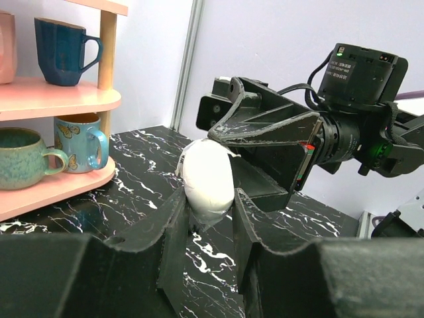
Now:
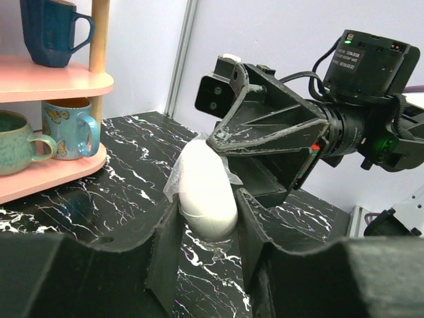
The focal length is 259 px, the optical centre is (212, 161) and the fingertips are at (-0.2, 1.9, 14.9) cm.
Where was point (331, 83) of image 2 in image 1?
[326, 92]
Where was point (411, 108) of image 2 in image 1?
[403, 115]
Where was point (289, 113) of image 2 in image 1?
[283, 112]
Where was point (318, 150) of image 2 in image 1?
[314, 150]
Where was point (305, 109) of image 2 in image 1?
[298, 107]
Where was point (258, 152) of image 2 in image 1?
[257, 144]
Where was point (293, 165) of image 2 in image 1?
[292, 166]
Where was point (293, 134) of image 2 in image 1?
[289, 126]
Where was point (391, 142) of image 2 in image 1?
[386, 147]
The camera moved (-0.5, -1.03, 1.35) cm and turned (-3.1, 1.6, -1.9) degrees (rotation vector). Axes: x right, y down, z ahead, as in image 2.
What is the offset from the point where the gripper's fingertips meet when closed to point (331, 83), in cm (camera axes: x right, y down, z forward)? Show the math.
Same point in image 1: (326, 92)
Lens distortion: small
Without the rotation = (326, 92) rotated by (3.1, -1.6, 1.9) degrees = (322, 81)
Parallax in x = 322 − 331 = -9 px, too small to triangulate
Depth by eye ≈ 24.1 cm
Right of the camera = (x − centre x) × depth / focal length = (331 − 212) × 24.1 / 259 = 11.1 cm
Down from the camera = (y − centre y) × depth / focal length = (83 − 161) × 24.1 / 259 = -7.3 cm
Offset = (right, down, depth) − fingertips = (11.1, -7.3, 24.1) − (-0.2, 1.9, 14.9) = (11.3, -9.2, 9.2) cm
Between the fingers? no
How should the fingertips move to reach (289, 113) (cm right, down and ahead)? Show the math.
Same point in image 1: (283, 112)
Lens distortion: small, but there's too little parallax to triangulate reliably
Depth by eye ≈ 17.8 cm
Right of the camera = (x − centre x) × depth / focal length = (289 − 212) × 17.8 / 259 = 5.3 cm
Down from the camera = (y − centre y) × depth / focal length = (113 − 161) × 17.8 / 259 = -3.3 cm
Offset = (right, down, depth) − fingertips = (5.3, -3.3, 17.8) − (-0.2, 1.9, 14.9) = (5.5, -5.2, 2.9) cm
Between the fingers? no
